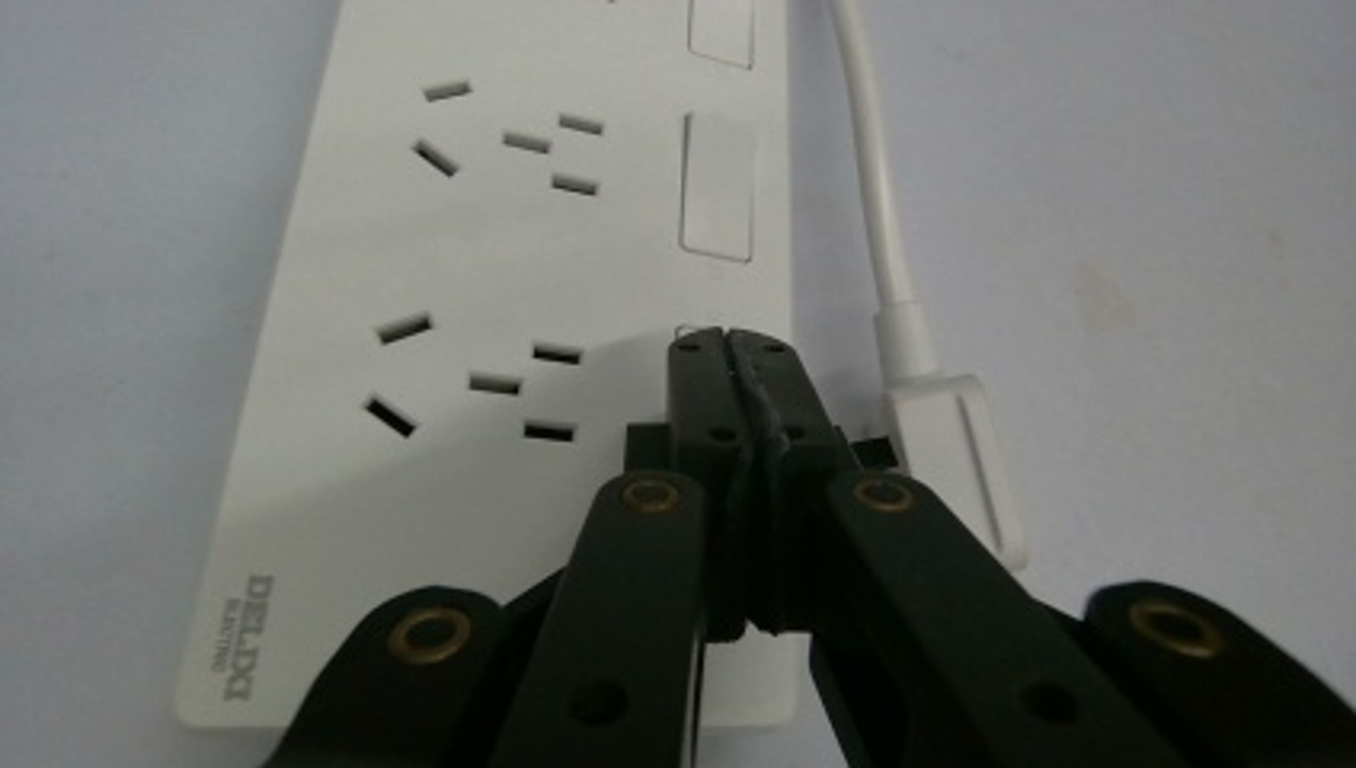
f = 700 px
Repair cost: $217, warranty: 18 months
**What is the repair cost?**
$217

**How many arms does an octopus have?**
Eight

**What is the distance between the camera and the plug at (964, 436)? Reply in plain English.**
Around 12.1 cm.

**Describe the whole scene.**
A white power strip with slotted outlets and switches lies on a pale, plain surface. A white cable with a thicker plastic end lies to its right. The dark jaws of a gripper reach in from the bottom and cover part of the strip.

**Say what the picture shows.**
It shows a dark gripper over a white power strip, with a white cable beside it.

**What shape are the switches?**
Rectangular

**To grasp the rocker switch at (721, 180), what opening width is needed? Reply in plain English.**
The rocker switch at (721, 180): about 1.4 cm.

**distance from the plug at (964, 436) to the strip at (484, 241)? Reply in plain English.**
They're about 8.8 cm apart.

